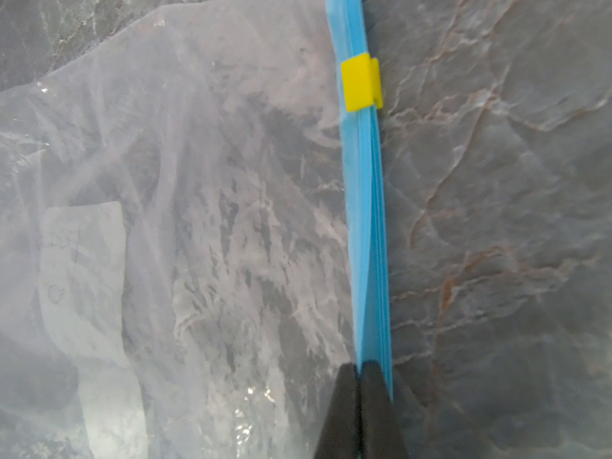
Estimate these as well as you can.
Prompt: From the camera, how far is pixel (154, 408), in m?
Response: 0.154

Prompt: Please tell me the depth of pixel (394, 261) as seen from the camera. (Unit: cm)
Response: 9.0

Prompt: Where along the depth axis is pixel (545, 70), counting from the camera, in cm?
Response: 6.5

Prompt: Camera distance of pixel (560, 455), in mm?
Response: 72

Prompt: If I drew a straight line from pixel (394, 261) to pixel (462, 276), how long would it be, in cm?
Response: 2.0

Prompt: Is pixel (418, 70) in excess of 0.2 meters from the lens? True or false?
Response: false

